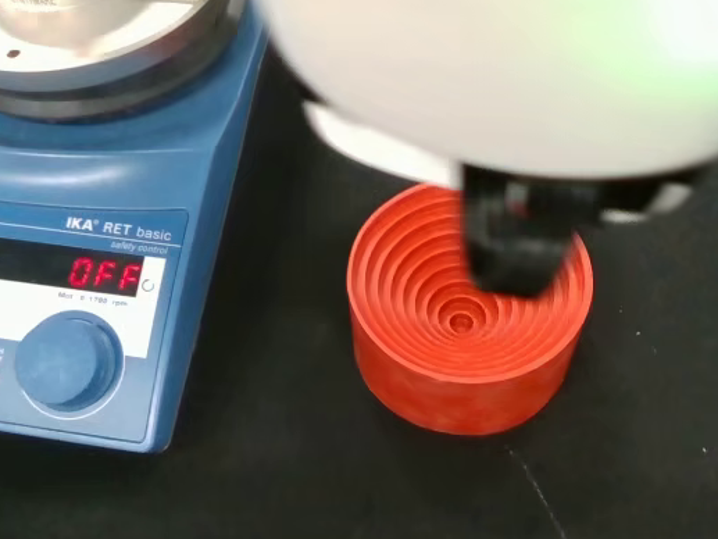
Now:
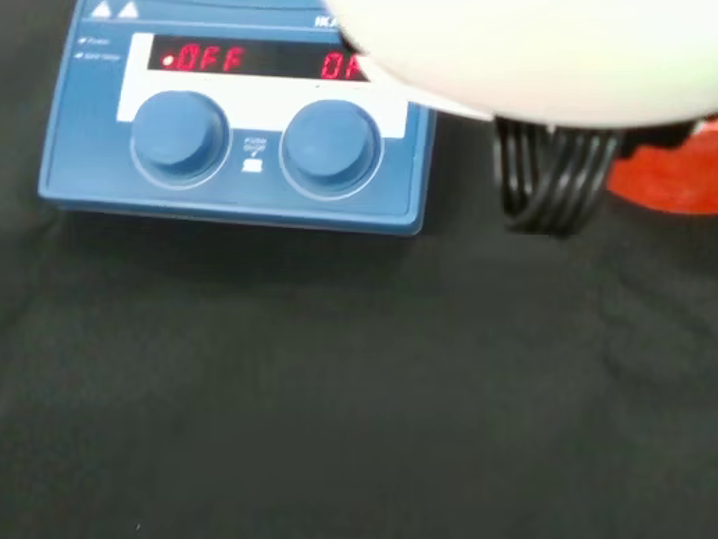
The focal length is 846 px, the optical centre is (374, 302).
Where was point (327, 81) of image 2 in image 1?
[73, 289]
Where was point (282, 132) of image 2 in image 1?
[18, 345]
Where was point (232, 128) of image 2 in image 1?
out of view
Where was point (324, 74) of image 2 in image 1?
[71, 281]
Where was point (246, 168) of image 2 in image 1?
out of view
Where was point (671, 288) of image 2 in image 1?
[415, 525]
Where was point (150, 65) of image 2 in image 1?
out of view
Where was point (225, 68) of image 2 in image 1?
out of view
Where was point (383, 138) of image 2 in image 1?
[125, 355]
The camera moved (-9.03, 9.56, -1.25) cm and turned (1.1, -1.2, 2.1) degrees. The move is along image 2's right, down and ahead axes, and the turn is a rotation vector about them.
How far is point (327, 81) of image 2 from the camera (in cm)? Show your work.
Same point in image 1: (73, 289)
Lens distortion: small
Corrected for the turn = (73, 289) rotated by (-1.1, 1.2, -2.1) degrees = (93, 316)
Parallax in y = 316 - 81 = 235 px
Pixels from centre = 316 - 302 = 14 px
Depth = (focal length * move down - pixels from centre * move ahead) / parallax = (846 * 9.56 - 14 * (-1.25)) / 235 = (8087.76 - (-17.5)) / 235 = 8105.26 / 235 = 34.5 cm
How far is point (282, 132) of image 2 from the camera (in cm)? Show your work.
Same point in image 1: (18, 345)
Lens distortion: small
Corrected for the turn = (18, 345) rotated by (-1.1, 1.2, -2.1) degrees = (40, 373)
Parallax in x = 40 - 282 = -242 px
Pixels from centre = 40 - 374 = -334 px
Depth = (focal length * move right - pixels from centre * move ahead) / parallax = (846 * (-9.03) - (-334) * (-1.25)) / (-242) = (-7639.38 - 417.5) / (-242) = -8056.88 / (-242) = 33.3 cm
